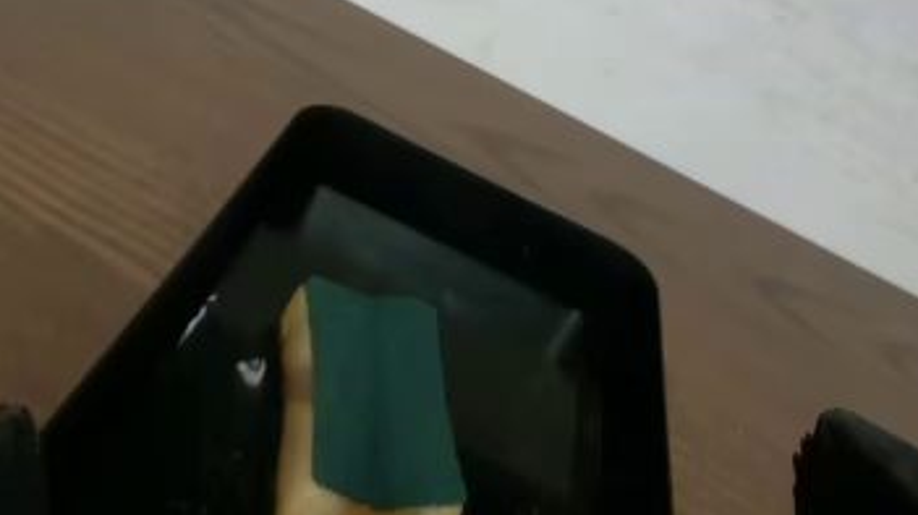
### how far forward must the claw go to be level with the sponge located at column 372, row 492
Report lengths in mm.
110 mm or so.

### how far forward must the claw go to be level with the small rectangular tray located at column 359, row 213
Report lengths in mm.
287 mm or so.

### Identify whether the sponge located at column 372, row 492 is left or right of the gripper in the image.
I'd say left.

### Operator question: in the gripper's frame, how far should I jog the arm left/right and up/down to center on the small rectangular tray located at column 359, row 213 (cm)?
The alignment correction needed for the small rectangular tray located at column 359, row 213 in the gripper's own frame is 3.1 cm to the left and 13.6 cm down.

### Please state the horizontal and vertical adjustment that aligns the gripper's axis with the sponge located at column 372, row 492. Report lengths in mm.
In the tool frame, pointing the fingers straight at the sponge located at column 372, row 492 calls for a shift of 14 mm to the left and 128 mm down.

